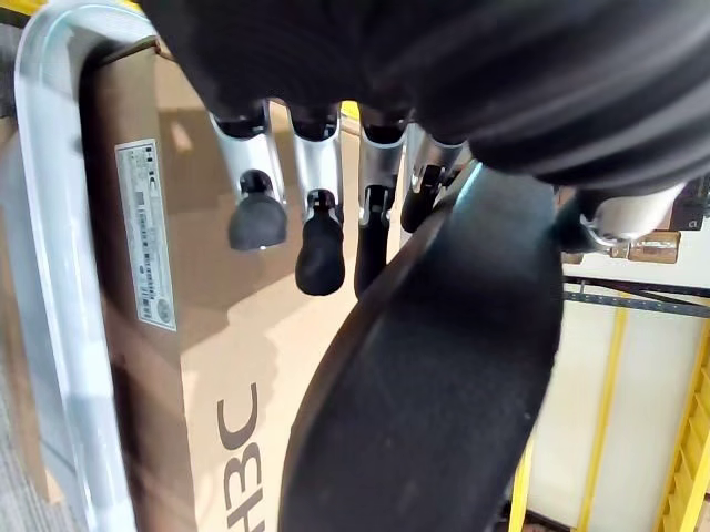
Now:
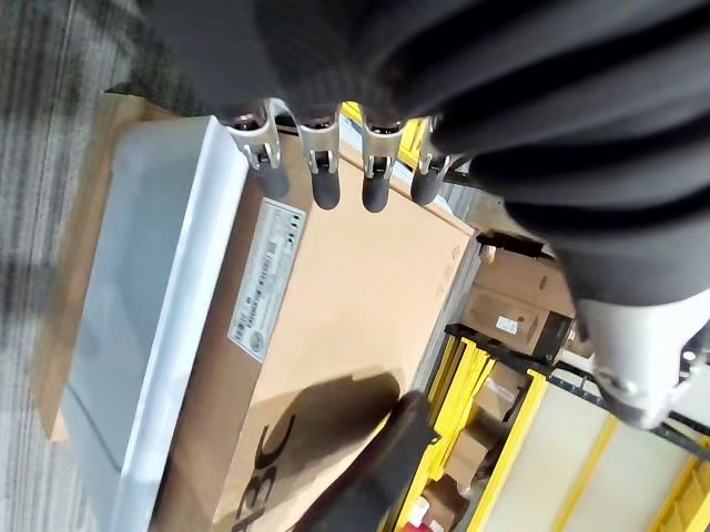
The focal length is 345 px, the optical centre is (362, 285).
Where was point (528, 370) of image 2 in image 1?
hidden
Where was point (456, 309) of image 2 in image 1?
hidden
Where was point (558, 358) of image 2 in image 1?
hidden
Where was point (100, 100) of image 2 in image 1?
out of view
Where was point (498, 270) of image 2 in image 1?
hidden
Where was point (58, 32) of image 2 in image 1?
out of view
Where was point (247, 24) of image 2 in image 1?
on the gripper
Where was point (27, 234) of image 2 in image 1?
out of view
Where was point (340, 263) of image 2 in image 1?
hidden
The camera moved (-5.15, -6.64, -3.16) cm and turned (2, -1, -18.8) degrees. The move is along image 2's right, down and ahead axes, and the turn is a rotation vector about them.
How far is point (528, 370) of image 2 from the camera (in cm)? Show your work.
Same point in image 1: hidden, so can't triangulate
Estimated depth ≈ 164.6 cm
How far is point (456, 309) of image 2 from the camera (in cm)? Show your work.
Same point in image 1: hidden, so can't triangulate
Estimated depth ≈ 197.4 cm
